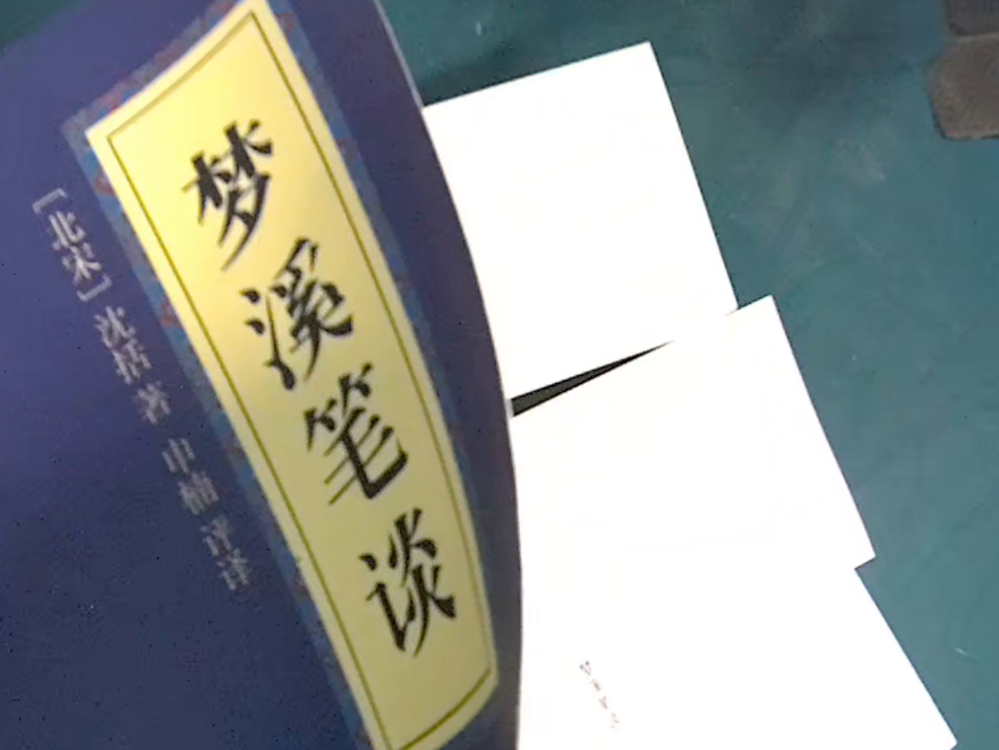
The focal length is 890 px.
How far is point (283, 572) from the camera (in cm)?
13.6
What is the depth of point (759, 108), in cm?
21.0
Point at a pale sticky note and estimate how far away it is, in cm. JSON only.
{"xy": [580, 206], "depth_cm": 18.2}
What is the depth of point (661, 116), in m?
0.196
